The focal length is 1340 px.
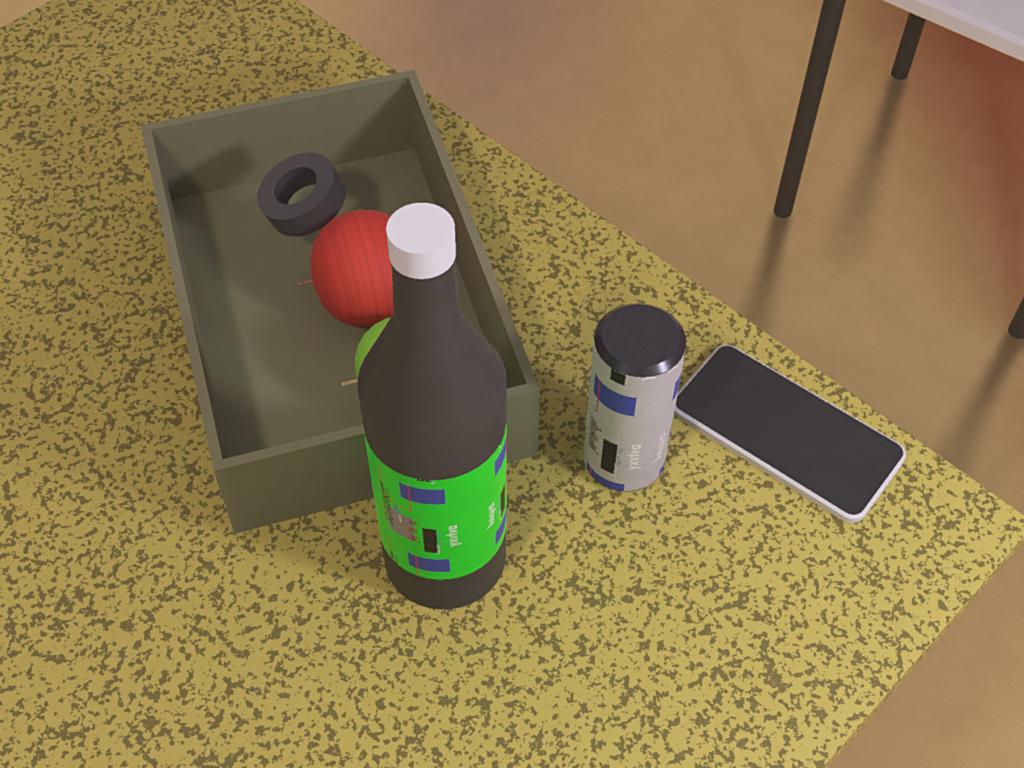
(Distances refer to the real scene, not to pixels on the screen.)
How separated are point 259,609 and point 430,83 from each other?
1.502 metres

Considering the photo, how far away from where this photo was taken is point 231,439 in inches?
34.68

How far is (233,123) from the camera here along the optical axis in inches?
37.96

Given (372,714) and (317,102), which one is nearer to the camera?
(372,714)

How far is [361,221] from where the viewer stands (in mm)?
887

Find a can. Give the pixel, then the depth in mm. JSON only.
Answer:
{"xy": [632, 395], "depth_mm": 771}

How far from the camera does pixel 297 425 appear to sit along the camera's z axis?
888mm

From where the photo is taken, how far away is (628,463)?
830mm

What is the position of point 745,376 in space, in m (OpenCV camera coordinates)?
(0.158, -0.005, 0.906)

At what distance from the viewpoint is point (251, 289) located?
0.955 meters

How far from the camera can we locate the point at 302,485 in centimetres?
82.3

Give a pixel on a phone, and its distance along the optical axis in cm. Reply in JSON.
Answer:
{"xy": [789, 433], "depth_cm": 87.9}

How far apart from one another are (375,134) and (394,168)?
3.0 cm

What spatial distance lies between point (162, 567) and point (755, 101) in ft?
5.141

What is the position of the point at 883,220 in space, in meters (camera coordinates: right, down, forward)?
(0.556, -0.245, 2.009)

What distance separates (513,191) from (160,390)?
0.302 m

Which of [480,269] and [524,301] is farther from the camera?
[524,301]

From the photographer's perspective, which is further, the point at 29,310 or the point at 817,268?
the point at 817,268

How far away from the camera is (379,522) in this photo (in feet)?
2.540
